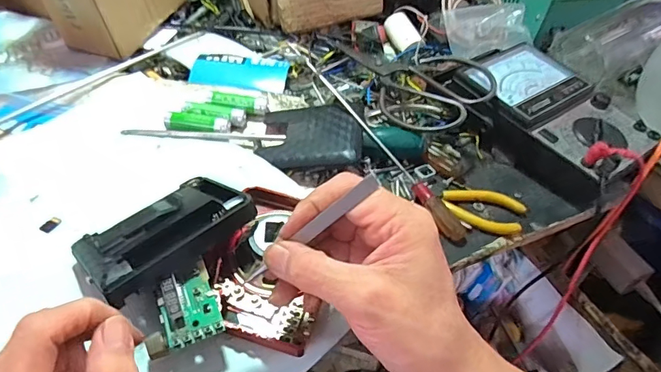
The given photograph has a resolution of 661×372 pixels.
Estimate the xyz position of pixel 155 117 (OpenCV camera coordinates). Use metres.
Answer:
(-0.176, -0.069, 0.440)

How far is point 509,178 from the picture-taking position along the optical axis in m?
0.43

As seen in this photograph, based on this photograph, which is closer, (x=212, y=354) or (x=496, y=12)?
(x=212, y=354)

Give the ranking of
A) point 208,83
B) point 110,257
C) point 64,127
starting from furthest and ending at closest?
point 208,83 > point 64,127 > point 110,257

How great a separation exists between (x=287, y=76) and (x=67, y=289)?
312 millimetres

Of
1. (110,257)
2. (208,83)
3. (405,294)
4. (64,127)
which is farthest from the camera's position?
(208,83)

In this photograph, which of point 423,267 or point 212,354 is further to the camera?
point 212,354

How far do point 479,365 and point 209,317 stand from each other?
0.523 feet

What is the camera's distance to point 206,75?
1.598 ft

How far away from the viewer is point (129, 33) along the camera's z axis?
0.50 meters

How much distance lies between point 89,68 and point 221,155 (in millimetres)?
216

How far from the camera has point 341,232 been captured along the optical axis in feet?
0.91

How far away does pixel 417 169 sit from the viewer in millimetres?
416

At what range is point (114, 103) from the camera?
1.492 feet

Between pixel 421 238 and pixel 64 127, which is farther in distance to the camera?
pixel 64 127

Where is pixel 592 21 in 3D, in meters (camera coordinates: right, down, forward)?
(0.303, -0.191, 0.542)

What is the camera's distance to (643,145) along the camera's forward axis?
421mm

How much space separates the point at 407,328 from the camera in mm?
233

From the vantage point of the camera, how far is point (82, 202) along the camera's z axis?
0.37 meters

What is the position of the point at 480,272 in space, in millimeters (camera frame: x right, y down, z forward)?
(162, 94, 507)

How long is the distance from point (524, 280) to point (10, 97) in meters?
0.57

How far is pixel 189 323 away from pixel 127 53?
1.182ft

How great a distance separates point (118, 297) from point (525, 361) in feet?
1.30
